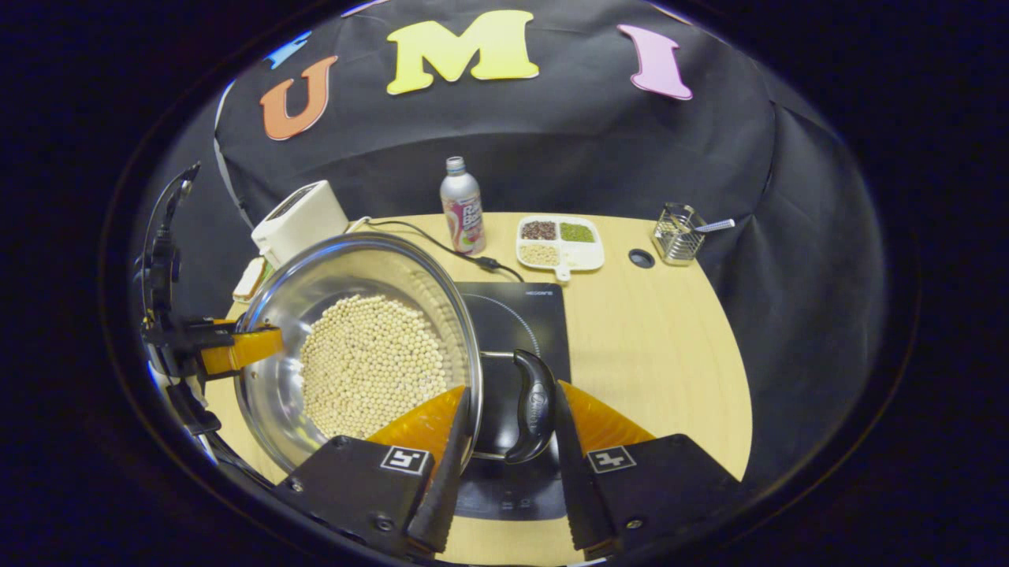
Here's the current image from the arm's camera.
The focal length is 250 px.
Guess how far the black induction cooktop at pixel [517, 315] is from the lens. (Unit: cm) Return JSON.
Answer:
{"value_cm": 31.2}
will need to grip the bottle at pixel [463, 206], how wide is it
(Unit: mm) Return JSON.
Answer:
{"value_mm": 61}
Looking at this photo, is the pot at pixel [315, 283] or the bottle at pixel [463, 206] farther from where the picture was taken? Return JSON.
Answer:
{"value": "bottle"}
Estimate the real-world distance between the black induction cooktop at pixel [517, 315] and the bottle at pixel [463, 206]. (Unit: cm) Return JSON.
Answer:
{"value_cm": 20.9}
